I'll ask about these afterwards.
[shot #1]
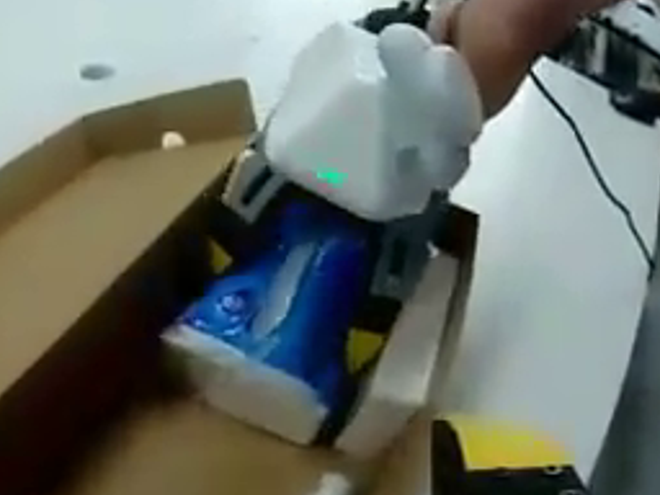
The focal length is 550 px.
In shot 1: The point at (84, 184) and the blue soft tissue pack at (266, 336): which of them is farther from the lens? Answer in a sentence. Between the point at (84, 184) and the blue soft tissue pack at (266, 336), the more distant from the lens is the point at (84, 184).
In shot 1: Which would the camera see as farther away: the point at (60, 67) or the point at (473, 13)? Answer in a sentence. Comparing the point at (60, 67) with the point at (473, 13), the object at greater depth is the point at (60, 67).
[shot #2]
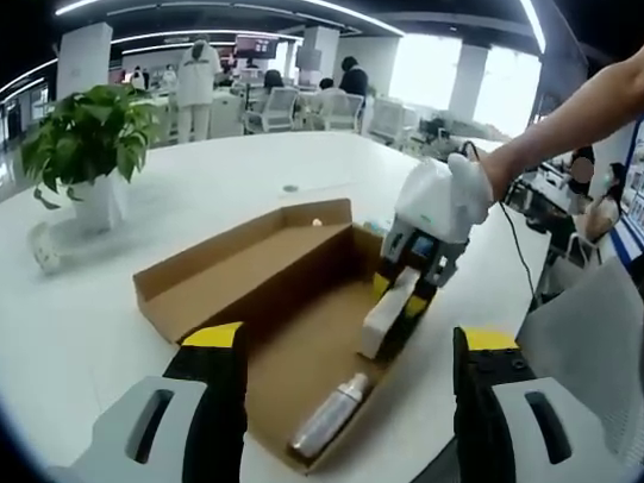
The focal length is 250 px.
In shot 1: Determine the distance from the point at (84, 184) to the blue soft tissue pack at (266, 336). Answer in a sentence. From the point at (84, 184) to the blue soft tissue pack at (266, 336) it is 19.5 cm.
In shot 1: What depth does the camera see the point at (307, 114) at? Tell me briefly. The depth of the point at (307, 114) is 19.9 cm.
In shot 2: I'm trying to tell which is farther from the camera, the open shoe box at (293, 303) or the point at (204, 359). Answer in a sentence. Looking at the open shoe box at (293, 303) and the point at (204, 359), the one further back is the open shoe box at (293, 303).
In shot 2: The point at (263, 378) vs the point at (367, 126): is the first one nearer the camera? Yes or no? yes
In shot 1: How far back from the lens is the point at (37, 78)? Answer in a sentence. The picture puts the point at (37, 78) at a depth of 51.4 cm.
